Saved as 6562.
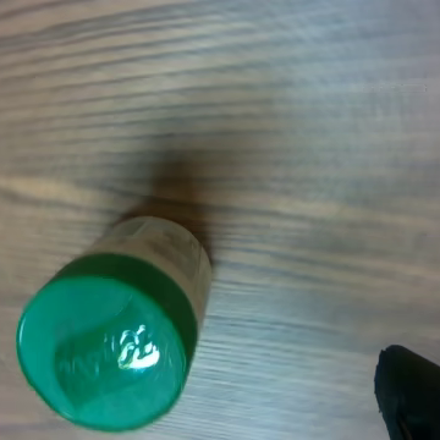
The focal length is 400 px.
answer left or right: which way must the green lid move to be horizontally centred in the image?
right
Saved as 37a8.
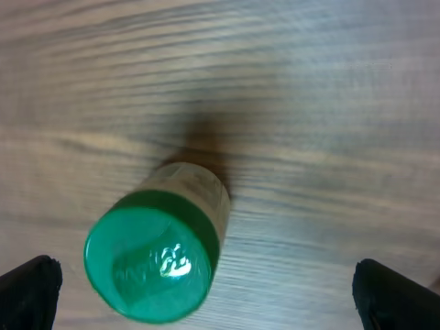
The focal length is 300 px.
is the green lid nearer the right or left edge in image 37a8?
left
